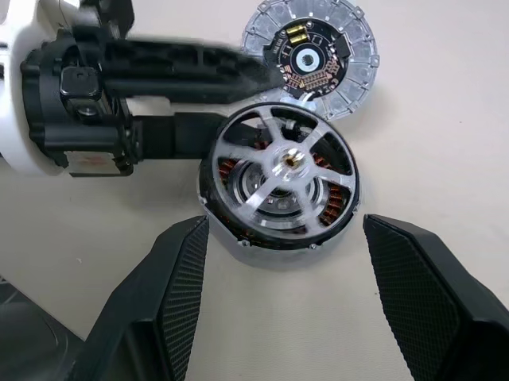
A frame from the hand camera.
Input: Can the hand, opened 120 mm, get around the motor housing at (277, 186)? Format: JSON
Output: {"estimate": true}
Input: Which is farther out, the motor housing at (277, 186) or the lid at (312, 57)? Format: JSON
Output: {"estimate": "lid"}
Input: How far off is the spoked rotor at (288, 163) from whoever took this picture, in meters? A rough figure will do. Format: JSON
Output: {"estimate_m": 0.15}
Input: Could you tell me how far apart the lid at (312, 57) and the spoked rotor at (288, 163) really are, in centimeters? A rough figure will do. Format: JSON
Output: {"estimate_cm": 9}
